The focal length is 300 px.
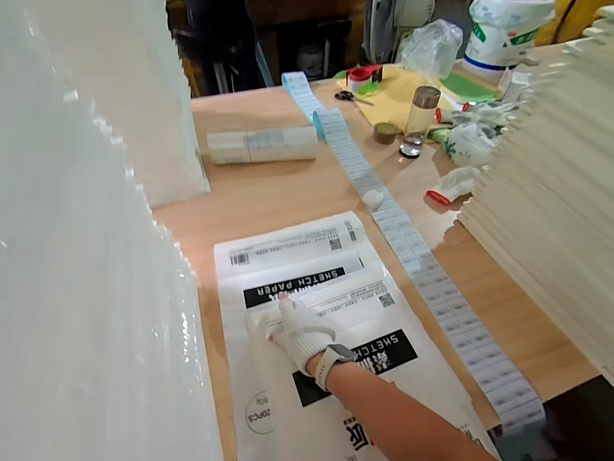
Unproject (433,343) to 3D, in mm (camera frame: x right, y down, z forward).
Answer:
(222, 199, 524)

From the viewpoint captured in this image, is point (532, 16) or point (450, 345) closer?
point (450, 345)

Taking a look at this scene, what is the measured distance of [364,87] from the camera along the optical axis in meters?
1.113

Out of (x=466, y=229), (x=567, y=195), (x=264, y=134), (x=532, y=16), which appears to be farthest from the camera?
(x=532, y=16)

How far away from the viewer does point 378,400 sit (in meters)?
0.361

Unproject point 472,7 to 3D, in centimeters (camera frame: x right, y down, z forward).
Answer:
(63.0, -84.8, 113.7)

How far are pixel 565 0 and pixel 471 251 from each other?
84.11 inches

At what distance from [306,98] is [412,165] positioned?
0.480m

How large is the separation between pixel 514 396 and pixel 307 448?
34.0 cm

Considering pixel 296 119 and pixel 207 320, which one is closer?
pixel 207 320

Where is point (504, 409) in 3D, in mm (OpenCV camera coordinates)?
(311, 282, 471)

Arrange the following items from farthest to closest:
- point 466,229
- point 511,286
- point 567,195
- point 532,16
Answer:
1. point 532,16
2. point 466,229
3. point 511,286
4. point 567,195

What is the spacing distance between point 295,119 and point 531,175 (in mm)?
705

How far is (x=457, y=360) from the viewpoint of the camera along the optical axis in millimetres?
514

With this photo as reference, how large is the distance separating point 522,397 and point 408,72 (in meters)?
1.100

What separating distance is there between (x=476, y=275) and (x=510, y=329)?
0.384ft

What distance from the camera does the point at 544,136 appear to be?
0.488 m

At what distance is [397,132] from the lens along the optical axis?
92.6cm

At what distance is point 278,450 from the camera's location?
1.399 ft

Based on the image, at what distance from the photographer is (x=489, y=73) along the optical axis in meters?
1.196

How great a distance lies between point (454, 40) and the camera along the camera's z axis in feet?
3.389

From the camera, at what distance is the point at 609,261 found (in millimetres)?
439

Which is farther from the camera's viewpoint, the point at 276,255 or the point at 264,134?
the point at 264,134
